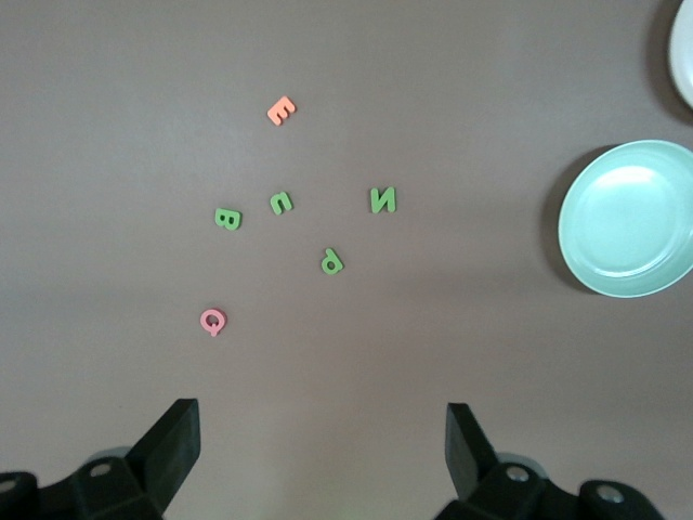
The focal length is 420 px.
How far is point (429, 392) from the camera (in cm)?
60.3
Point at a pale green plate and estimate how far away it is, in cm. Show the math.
Position in the image: (630, 220)
Endpoints: (625, 143), (625, 297)
Span in pixels = 297 - 143 = 154 px
Real span ~ 19.6 cm
Depth = focal length * real span / span in pixels = 420 * 19.6 / 154 = 53.5 cm
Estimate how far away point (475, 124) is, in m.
0.526
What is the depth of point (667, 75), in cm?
51.3
